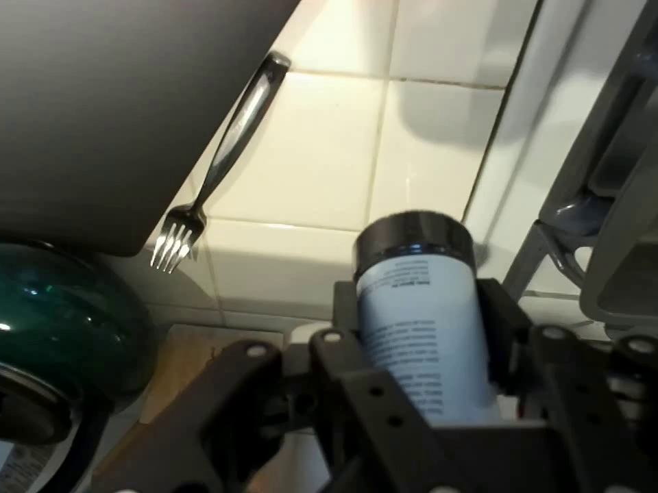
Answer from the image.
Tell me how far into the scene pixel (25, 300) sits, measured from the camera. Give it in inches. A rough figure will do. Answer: 13 in
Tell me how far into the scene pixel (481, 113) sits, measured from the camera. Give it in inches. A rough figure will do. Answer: 10 in
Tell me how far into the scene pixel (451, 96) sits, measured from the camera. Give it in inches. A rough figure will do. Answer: 10 in
